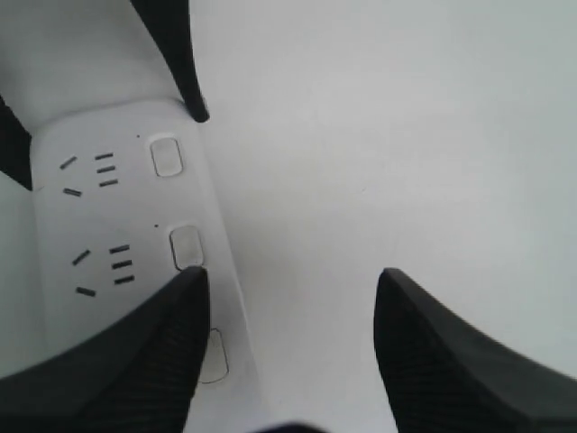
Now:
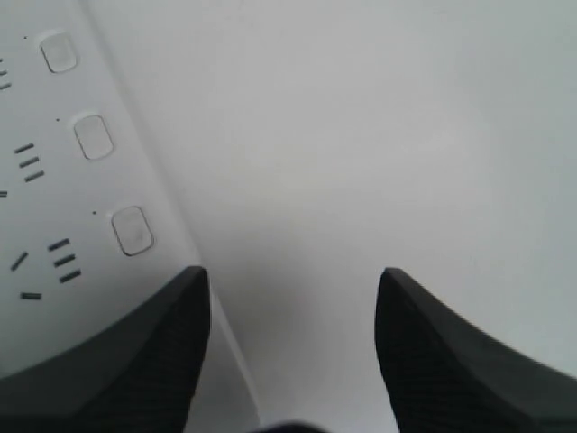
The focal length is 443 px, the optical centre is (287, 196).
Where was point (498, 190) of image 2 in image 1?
out of view
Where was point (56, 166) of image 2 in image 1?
hidden
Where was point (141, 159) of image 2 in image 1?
[253, 384]
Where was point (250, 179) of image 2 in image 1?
[350, 400]
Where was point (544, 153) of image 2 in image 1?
out of view
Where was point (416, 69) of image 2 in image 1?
[535, 299]
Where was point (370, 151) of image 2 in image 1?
hidden
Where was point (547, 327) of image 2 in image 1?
out of view
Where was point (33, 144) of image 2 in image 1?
hidden
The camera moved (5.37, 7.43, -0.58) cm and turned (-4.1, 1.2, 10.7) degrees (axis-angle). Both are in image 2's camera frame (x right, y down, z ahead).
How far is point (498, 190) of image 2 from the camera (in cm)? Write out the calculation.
Match in image 1: out of view, so can't triangulate
Estimated depth ≈ 20.5 cm
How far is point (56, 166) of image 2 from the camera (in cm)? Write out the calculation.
Match in image 1: hidden, so can't triangulate
Estimated depth ≈ 17.3 cm
